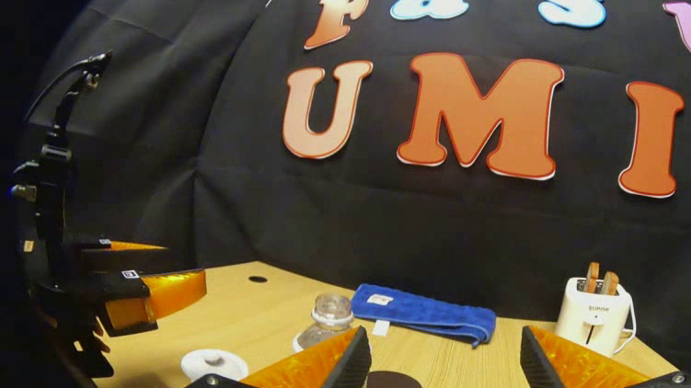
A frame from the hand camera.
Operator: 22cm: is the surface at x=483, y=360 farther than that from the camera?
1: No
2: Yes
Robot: 2: Yes
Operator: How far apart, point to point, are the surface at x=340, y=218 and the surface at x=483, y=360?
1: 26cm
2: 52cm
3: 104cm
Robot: 2: 52cm
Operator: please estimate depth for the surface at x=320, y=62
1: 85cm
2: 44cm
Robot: 1: 85cm
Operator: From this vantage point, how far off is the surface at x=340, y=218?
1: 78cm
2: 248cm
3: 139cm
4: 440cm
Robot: 1: 78cm
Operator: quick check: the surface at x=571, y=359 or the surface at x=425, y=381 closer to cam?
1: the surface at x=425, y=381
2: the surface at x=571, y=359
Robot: 2: the surface at x=571, y=359
